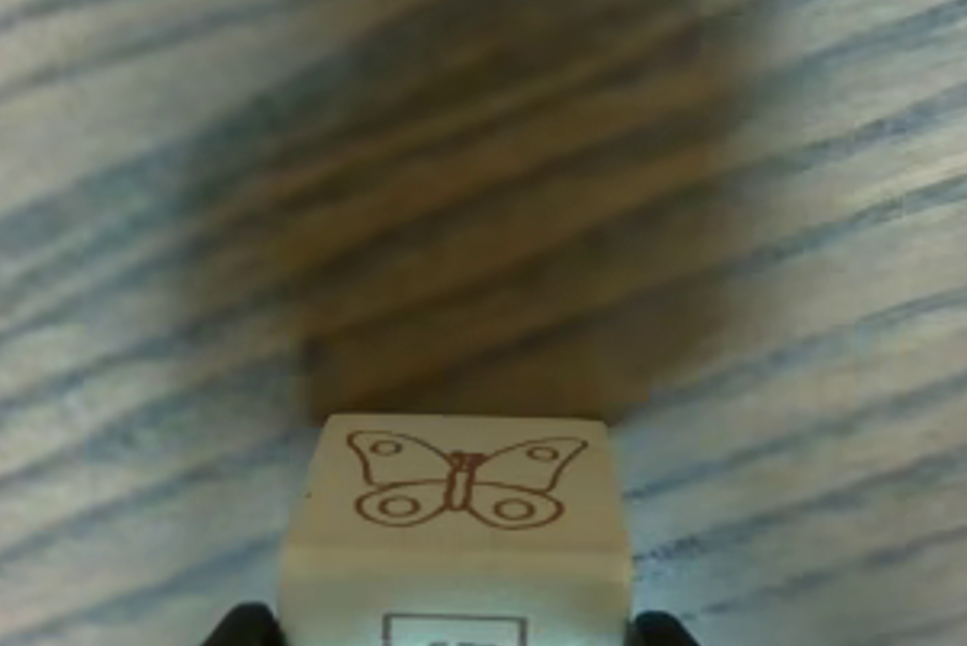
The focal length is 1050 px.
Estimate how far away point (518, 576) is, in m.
0.086
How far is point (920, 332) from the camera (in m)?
0.112
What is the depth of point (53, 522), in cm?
12.0
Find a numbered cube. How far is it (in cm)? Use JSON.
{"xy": [454, 564], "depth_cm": 8.6}
